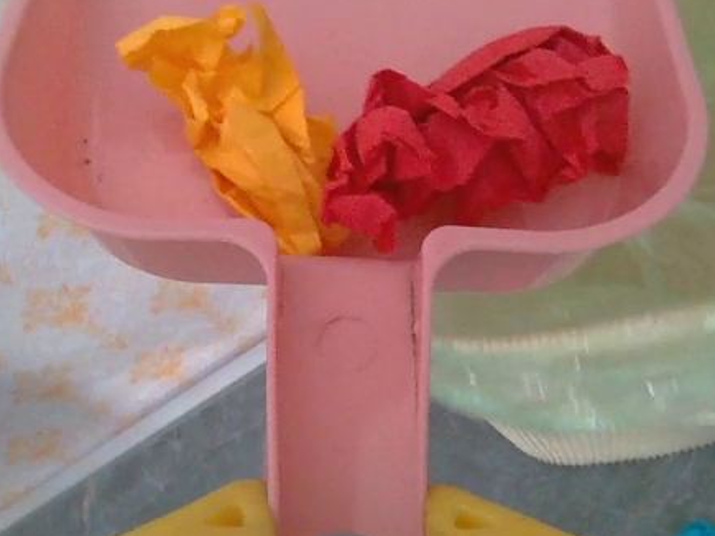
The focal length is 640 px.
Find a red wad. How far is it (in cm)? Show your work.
Location: (484, 134)
Endpoints: (329, 180), (628, 80)
Size in the image = sqrt((628 - 329)^2 + (180 - 80)^2) = 315 px
True size: about 6.4 cm
Depth = focal length * true size / size in the image = 640 * 6.4 / 315 = 13.0 cm
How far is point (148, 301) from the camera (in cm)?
51.1
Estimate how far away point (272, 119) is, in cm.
12.5
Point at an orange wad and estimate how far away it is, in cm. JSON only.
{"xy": [232, 109], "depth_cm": 12.2}
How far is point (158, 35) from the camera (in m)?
0.123
